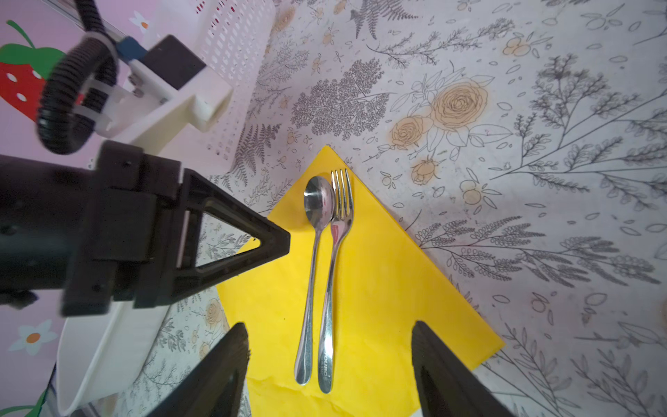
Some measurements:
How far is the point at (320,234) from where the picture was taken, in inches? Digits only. 8.6
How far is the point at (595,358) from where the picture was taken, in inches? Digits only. 4.5
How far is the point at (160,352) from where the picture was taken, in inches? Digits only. 12.4
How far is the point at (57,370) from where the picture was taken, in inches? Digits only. 12.7
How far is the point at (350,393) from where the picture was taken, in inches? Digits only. 6.6
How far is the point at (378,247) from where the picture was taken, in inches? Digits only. 7.3
